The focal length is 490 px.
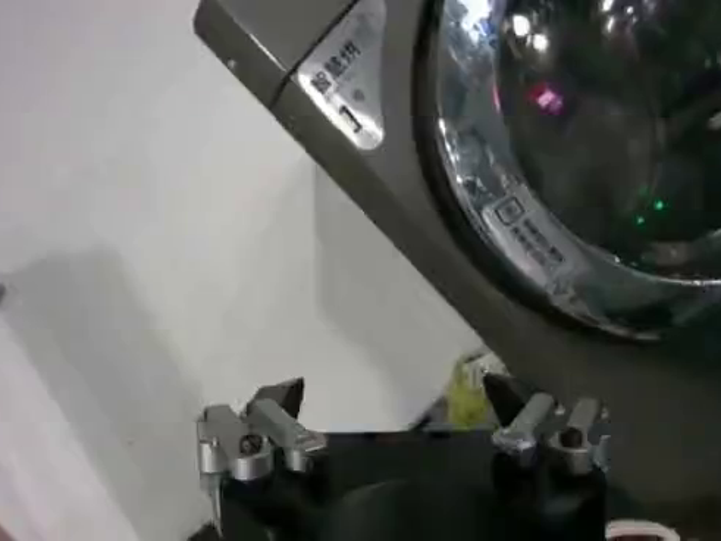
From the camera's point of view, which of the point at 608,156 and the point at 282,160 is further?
the point at 282,160

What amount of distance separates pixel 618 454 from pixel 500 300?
0.253 metres

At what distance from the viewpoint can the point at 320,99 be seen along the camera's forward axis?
21.20 inches

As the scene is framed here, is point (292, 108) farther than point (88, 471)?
No

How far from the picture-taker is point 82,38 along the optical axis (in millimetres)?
1302

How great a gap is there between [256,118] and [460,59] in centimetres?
88.1

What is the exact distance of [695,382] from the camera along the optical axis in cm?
57.6

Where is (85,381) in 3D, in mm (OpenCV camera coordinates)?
(-763, 309, 1365)

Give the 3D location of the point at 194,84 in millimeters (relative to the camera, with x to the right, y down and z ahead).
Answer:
(-431, -483, 1279)

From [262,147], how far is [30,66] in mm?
667

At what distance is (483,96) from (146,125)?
3.587 feet

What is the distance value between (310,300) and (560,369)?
0.806m

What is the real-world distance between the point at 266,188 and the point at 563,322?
0.906 meters

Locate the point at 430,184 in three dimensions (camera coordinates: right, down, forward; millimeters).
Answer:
(79, -96, 540)

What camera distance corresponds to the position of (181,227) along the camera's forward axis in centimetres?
130.8

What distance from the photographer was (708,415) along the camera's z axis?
1.901 ft

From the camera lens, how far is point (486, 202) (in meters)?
0.490

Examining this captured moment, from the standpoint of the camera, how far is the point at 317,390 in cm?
130.2

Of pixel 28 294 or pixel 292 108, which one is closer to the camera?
pixel 292 108

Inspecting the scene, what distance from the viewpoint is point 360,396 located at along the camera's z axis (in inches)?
50.89

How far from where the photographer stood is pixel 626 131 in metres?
0.594
